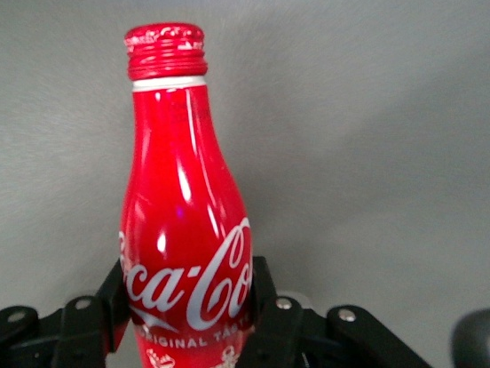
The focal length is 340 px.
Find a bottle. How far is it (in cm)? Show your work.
Location: (185, 235)
Edge pixels: (125, 195), (239, 195)
Size in pixels = 239 - 125 = 114 px
Physical size ≈ 3.8 cm
Depth = focal length * physical size / size in pixels = 340 * 3.8 / 114 = 11.3 cm
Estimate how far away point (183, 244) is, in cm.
10.4
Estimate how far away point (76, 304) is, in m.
0.106
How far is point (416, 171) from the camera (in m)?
0.188
